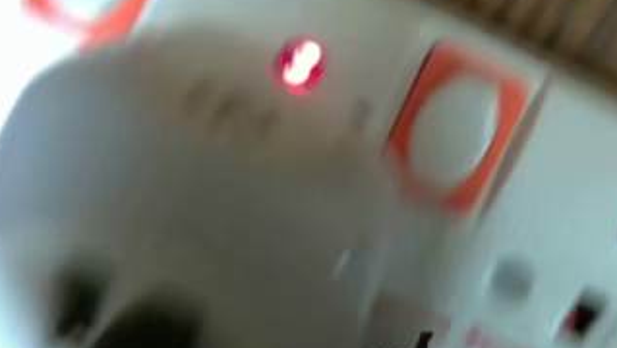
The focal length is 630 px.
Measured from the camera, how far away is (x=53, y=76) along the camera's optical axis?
0.068m

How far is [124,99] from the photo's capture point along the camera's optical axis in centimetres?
6.5

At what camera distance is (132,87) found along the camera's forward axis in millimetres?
66

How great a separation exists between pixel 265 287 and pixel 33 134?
2.7cm

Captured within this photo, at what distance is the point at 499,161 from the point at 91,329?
54 millimetres

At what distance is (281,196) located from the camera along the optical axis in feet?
0.211

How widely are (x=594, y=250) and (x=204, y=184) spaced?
56mm

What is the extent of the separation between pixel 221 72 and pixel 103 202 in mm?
19

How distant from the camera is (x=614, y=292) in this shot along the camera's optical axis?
0.087 meters

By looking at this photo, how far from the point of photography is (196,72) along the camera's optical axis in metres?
0.070

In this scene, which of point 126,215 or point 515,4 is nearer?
point 126,215

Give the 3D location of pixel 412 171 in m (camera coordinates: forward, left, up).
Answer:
(0.088, -0.015, 0.000)

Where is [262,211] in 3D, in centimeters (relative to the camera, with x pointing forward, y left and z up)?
(6.3, 0.4, -0.4)

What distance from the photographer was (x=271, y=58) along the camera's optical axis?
0.088 m

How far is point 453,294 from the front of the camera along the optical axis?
0.093 m

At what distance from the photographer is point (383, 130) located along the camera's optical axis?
0.287 feet

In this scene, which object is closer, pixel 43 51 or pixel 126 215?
pixel 126 215

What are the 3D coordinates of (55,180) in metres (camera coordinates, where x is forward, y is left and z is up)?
(0.065, 0.024, -0.001)
